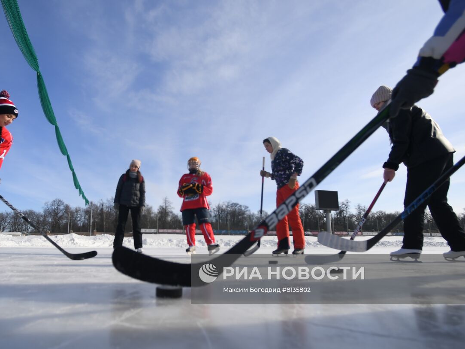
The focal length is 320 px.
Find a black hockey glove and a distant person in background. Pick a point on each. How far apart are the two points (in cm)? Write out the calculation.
Black hockey glove: at (412, 89), depth ≈ 138.1 cm
Distant person in background: at (421, 176), depth ≈ 274.6 cm
Difference in the image plane ≈ 107.6 cm
Depth difference = 274.6 − 138.1 = 136.5 cm
Straight-line distance = √(difference in the image plane² + depth difference²) = √(107.6² + 136.5²) = 173.8 cm
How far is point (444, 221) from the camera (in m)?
2.679
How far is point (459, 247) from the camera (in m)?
2.742
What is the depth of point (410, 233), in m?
2.865
